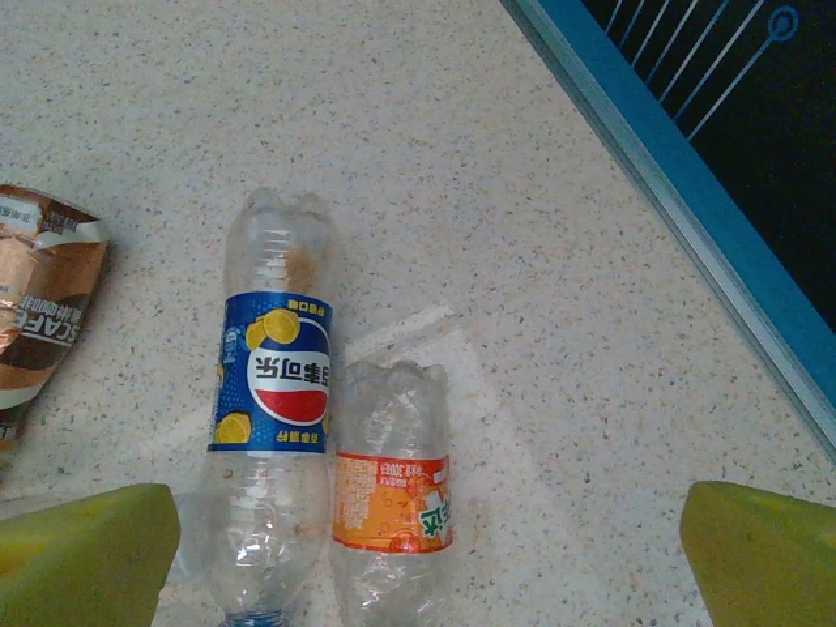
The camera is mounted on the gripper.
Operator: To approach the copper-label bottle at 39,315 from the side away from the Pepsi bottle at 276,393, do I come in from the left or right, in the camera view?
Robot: left
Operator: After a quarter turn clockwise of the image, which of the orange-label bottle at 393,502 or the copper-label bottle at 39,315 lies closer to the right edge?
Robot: the copper-label bottle
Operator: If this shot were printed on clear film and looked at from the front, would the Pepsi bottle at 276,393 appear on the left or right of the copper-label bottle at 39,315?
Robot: right
